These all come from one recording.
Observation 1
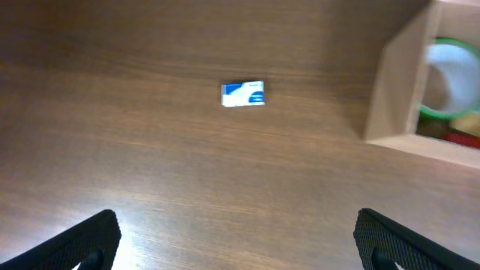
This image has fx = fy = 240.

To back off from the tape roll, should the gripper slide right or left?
left
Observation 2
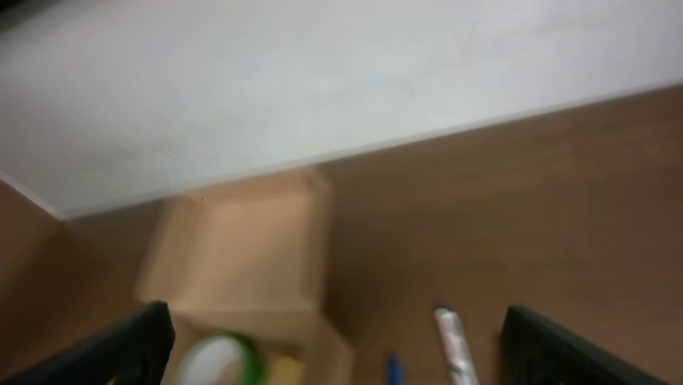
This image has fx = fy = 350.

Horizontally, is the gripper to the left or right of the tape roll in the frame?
right
